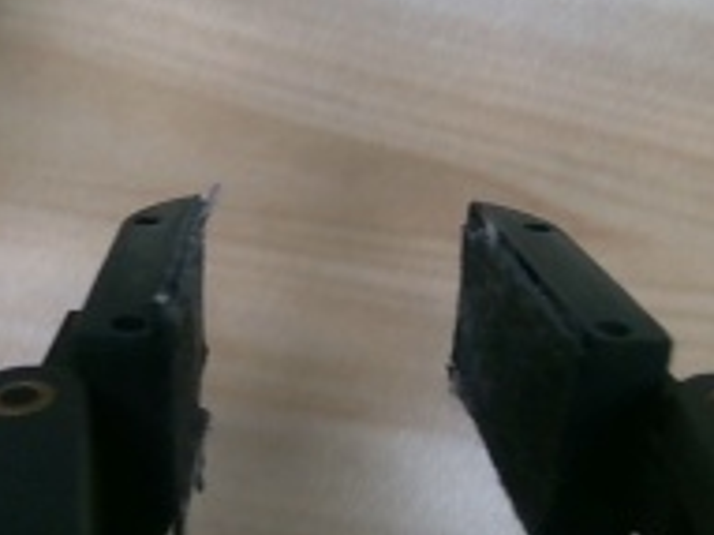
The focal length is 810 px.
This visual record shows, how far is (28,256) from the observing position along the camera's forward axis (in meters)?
0.13

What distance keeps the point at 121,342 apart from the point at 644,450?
5.1 centimetres

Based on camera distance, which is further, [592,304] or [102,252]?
[102,252]

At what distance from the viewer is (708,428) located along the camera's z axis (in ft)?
0.24

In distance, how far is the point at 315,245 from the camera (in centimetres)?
13.6

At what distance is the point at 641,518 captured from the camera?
82 millimetres

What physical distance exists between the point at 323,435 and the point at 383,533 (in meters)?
0.02

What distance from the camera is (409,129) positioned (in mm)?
136

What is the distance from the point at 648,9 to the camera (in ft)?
0.46

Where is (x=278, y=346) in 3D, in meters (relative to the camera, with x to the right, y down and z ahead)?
(-0.014, 0.013, 0.138)

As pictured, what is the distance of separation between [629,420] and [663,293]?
0.07 metres

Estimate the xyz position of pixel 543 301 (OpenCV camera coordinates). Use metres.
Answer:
(0.019, 0.003, 0.087)

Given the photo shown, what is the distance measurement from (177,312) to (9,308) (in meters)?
0.06

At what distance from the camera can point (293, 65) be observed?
13.2cm

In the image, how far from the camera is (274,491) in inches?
5.55

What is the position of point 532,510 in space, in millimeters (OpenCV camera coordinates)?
(18, 26, 89)

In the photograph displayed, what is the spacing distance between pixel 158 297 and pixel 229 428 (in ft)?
0.20

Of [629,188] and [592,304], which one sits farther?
[629,188]

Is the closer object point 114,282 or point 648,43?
point 114,282

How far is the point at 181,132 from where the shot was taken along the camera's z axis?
13.1 cm
